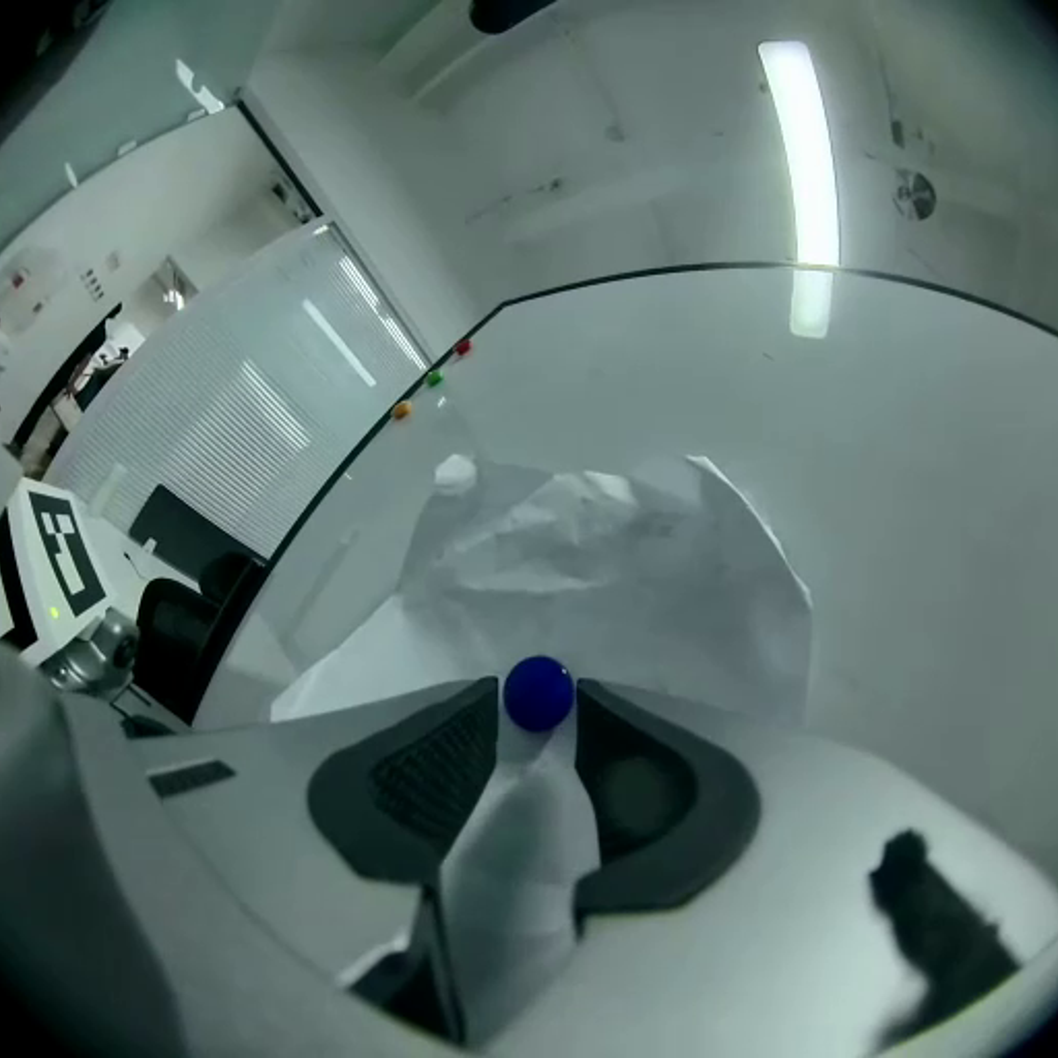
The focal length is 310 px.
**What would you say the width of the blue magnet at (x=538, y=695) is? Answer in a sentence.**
The physical width of the blue magnet at (x=538, y=695) comes out to 2.8 centimetres.

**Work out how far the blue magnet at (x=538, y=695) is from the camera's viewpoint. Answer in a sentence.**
Seen from the camera, the blue magnet at (x=538, y=695) lies at a depth of 10.8 centimetres.

